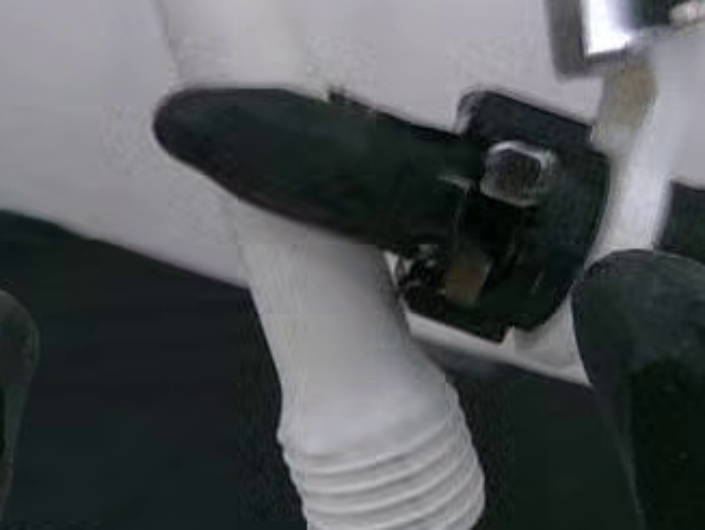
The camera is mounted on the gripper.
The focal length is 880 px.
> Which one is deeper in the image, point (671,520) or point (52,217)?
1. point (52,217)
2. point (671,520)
1
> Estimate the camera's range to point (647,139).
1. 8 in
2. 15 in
1
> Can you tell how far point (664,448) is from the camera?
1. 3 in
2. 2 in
1
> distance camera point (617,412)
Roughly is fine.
4 in
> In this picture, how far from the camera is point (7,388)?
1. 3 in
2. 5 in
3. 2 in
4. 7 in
1
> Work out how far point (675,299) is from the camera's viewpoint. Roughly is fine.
3 in
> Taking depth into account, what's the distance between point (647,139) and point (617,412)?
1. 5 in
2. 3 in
1
